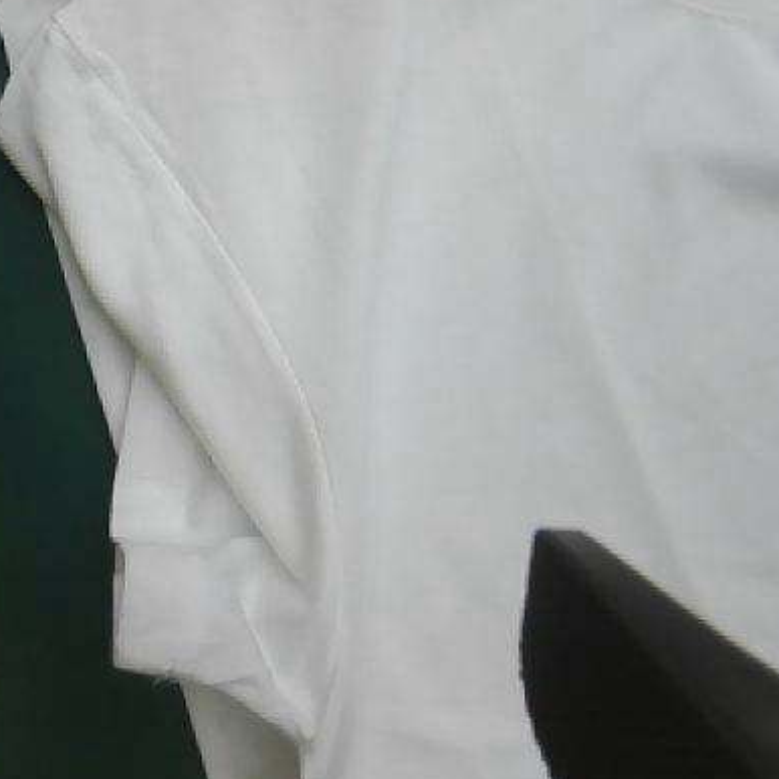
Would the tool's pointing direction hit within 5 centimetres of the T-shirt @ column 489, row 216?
no
